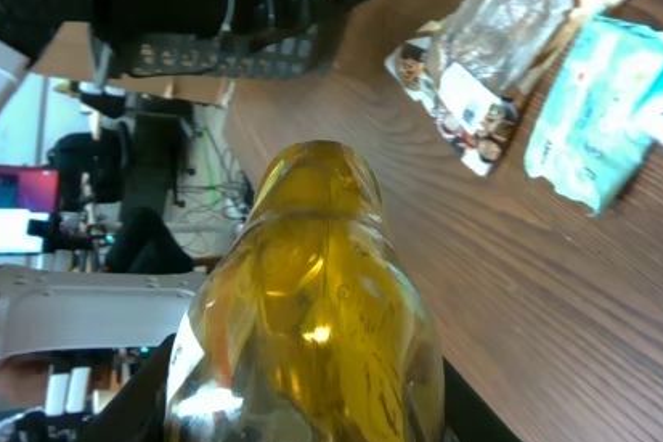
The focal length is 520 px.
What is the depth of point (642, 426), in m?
0.312
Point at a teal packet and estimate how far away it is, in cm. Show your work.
Pixel: (586, 145)
Opposite edges: (565, 197), (640, 26)
Size in the image = √((640 - 565)² + (197 - 26)²) = 187 px
Physical size ≈ 11.4 cm
Depth = focal length · physical size / size in the image = 520 · 11.4 / 187 = 31.7 cm
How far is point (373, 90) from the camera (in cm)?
59.5
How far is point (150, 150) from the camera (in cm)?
317.6
